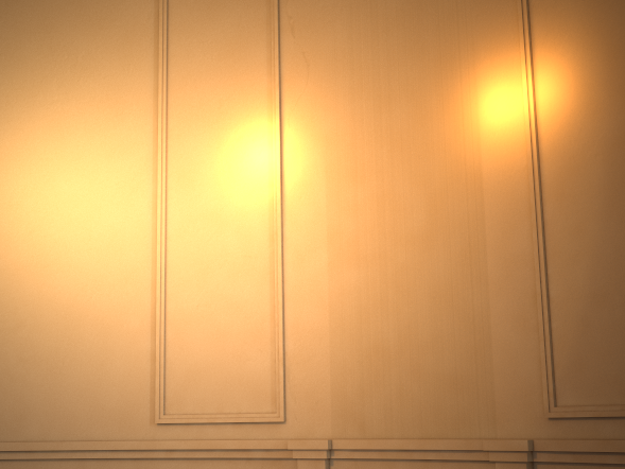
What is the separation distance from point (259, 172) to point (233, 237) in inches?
14.2

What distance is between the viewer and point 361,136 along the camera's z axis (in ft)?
15.3

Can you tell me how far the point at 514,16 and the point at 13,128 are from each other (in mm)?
2764

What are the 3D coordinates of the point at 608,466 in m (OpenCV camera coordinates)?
(1.12, 0.88, 3.61)

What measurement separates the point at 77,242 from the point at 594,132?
2734 millimetres

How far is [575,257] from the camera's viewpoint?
383 centimetres

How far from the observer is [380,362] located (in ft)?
14.4

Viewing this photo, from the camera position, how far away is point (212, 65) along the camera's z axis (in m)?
5.10

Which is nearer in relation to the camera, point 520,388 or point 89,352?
point 520,388

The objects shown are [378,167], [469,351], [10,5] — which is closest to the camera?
[469,351]

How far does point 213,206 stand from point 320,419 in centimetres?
126

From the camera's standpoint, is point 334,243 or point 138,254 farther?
point 138,254

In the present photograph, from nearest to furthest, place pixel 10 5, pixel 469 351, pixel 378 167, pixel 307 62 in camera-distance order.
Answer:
pixel 469 351 → pixel 378 167 → pixel 307 62 → pixel 10 5

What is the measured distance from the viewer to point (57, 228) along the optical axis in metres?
5.08

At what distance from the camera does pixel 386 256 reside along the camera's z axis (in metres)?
4.47

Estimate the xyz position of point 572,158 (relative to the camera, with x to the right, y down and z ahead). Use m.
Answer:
(1.06, -0.31, 3.89)

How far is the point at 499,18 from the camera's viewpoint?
426 centimetres

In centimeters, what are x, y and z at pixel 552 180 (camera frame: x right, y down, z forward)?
(99, -22, 395)

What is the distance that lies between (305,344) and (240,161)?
1.04 m

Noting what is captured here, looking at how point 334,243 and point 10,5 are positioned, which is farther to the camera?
point 10,5

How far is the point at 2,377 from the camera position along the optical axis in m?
4.92

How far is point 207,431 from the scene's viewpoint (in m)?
4.72

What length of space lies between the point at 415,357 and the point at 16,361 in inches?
84.3
